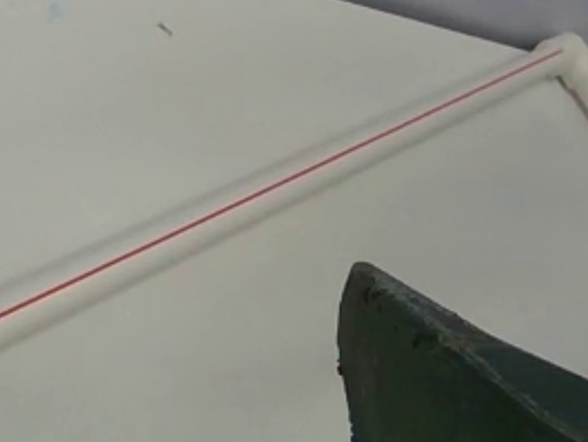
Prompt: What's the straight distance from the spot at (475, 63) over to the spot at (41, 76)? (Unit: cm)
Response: Roughly 43.3cm

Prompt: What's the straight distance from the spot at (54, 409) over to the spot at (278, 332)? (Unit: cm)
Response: Roughly 16.3cm

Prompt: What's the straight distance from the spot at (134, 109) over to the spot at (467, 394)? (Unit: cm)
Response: Roughly 53.0cm

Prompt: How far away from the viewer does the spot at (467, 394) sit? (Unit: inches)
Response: Roughly 4.0in

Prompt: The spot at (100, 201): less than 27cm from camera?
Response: No

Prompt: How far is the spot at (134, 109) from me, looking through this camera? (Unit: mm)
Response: Roughly 609mm

